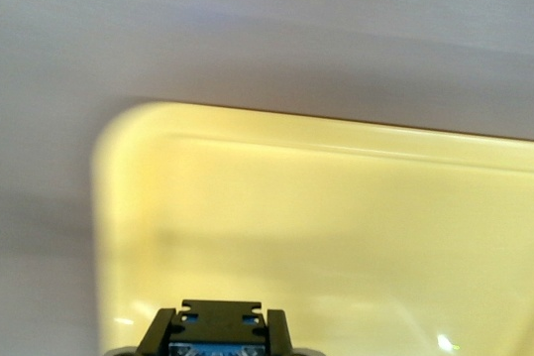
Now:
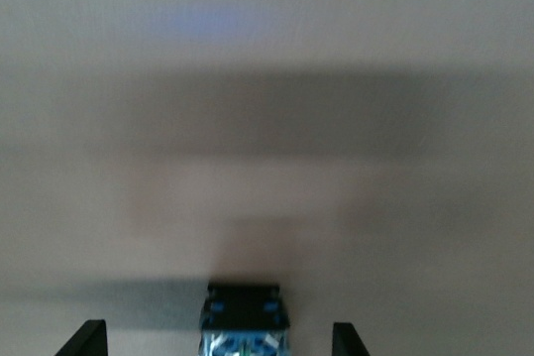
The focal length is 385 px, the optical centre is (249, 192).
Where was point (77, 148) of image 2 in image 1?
out of view
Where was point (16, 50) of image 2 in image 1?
out of view
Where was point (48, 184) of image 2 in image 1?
out of view
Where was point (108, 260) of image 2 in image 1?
out of view
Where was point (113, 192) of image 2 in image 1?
out of view
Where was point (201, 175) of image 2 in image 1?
out of view
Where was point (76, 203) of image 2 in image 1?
out of view
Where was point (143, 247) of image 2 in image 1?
out of view
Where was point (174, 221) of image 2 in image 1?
out of view
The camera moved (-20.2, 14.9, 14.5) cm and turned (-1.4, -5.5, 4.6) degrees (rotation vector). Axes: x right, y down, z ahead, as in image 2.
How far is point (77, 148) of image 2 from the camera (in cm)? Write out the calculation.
Match in image 1: out of view, so can't triangulate
Depth ≈ 13.8 cm
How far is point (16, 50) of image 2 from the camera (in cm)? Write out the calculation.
Match in image 1: out of view, so can't triangulate
Depth ≈ 12.3 cm
